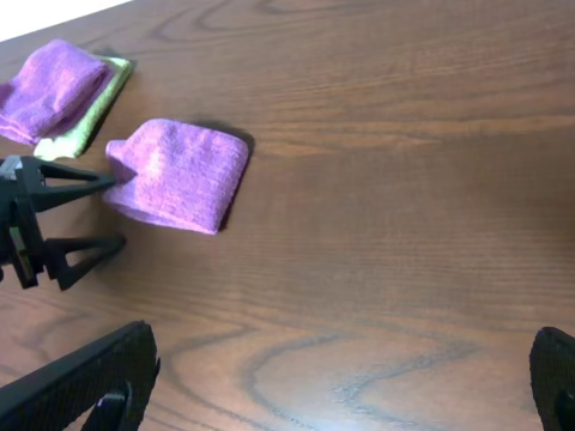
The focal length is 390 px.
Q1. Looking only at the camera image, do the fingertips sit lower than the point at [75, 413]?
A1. no

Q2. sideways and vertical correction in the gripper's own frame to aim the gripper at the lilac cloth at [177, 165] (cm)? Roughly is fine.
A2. left by 17 cm and down by 5 cm

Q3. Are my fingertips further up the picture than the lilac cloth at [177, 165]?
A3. no

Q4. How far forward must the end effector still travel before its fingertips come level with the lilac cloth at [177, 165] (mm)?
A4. 318 mm

